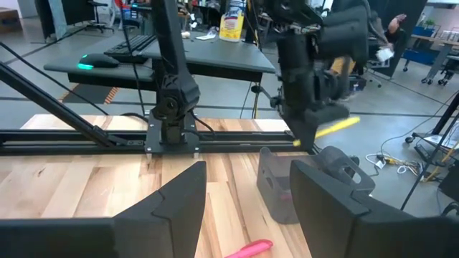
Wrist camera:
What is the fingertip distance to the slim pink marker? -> 0.314 meters
